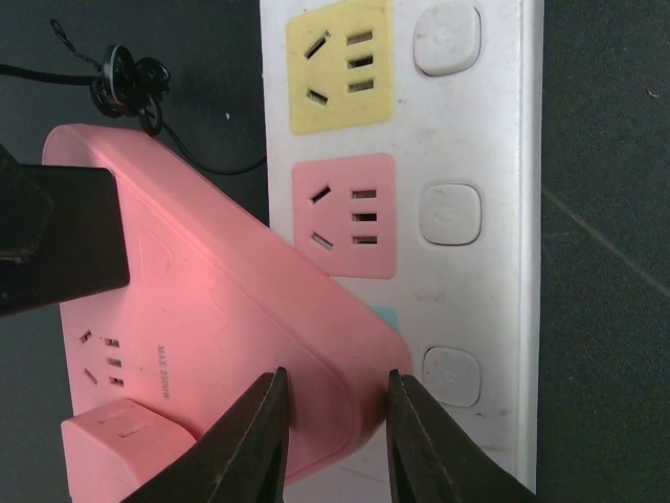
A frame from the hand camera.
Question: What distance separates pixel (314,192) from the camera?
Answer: 0.117 meters.

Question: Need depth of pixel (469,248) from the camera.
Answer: 0.098 meters.

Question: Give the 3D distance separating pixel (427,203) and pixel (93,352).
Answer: 0.117 meters.

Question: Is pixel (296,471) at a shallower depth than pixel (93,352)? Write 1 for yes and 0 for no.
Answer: 1

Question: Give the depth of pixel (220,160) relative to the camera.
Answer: 0.173 meters.

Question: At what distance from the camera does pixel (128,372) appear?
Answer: 0.125 meters.

